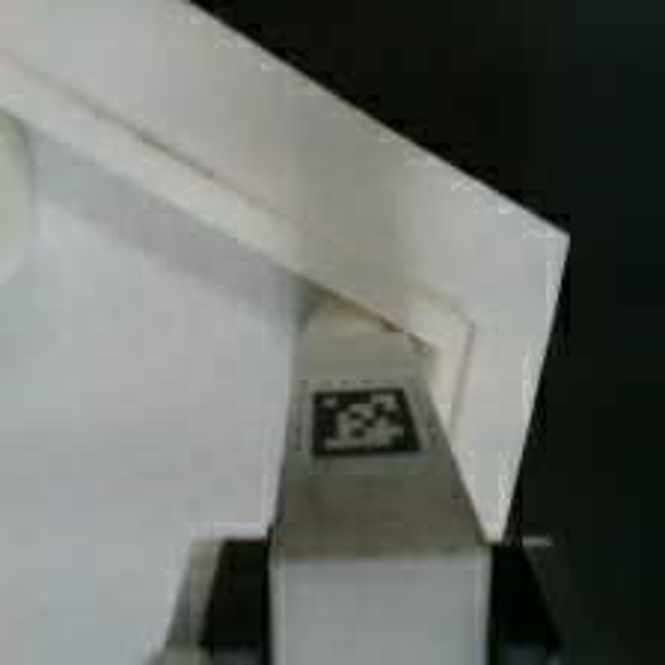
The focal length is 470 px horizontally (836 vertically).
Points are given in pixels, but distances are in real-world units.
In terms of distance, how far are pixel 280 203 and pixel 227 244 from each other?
0.034 meters

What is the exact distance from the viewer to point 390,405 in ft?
0.299

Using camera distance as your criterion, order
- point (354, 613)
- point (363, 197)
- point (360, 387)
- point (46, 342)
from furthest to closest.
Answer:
point (46, 342) → point (363, 197) → point (360, 387) → point (354, 613)

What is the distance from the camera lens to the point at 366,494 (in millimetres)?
73

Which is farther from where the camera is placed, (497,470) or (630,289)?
(630,289)

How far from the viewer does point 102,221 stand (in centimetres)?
14.5

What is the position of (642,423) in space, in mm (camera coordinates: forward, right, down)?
(168, 109, 19)

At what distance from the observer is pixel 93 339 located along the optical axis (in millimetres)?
150

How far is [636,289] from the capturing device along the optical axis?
0.161 m

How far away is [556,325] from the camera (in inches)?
6.33

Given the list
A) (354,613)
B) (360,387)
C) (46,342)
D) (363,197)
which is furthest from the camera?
(46,342)

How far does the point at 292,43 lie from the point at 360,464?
0.091m

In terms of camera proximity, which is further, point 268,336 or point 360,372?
point 268,336

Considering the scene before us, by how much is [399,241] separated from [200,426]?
0.076 meters

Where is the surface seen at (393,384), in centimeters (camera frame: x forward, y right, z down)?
(9.7, 1.2, 0.7)

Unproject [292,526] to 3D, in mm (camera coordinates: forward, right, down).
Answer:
(68, -7, 16)

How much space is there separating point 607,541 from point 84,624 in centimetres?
18.8

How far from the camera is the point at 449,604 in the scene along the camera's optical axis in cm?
6.6

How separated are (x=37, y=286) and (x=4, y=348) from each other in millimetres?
16

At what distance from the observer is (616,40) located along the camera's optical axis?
14.9 cm

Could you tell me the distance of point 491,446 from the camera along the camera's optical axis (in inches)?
5.36

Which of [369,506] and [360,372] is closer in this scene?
[369,506]

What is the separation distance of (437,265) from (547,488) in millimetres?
77
